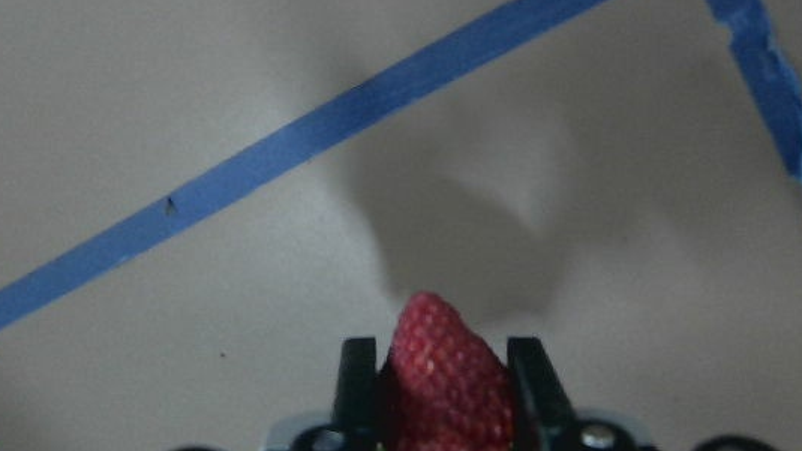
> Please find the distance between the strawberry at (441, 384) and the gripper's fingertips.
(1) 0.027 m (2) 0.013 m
(1)
